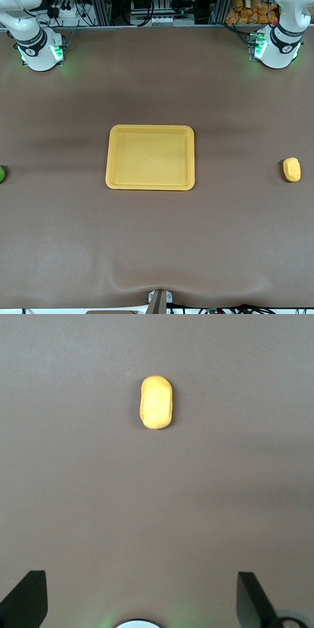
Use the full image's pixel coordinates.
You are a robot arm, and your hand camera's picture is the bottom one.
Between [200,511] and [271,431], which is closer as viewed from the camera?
[271,431]

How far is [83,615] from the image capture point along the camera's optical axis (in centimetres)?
71.5

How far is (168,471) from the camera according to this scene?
62.7 centimetres

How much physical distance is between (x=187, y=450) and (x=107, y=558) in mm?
281

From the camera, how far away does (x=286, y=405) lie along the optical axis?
58.3cm

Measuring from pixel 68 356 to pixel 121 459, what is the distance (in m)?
0.21

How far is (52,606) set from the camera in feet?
2.35

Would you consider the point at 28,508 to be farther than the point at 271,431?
Yes

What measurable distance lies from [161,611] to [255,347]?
56.3 centimetres

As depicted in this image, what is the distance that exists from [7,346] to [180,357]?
31.7 centimetres

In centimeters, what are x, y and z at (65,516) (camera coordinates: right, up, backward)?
(-18.6, -9.3, -66.2)

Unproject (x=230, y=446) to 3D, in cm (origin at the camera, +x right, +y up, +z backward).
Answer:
(13.8, 4.6, -60.8)

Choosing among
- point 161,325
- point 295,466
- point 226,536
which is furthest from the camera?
point 226,536

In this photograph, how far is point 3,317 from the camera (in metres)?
0.58

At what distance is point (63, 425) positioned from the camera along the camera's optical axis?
24.38 inches

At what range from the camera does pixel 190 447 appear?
614 millimetres

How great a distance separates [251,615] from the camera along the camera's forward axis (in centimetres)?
12.2
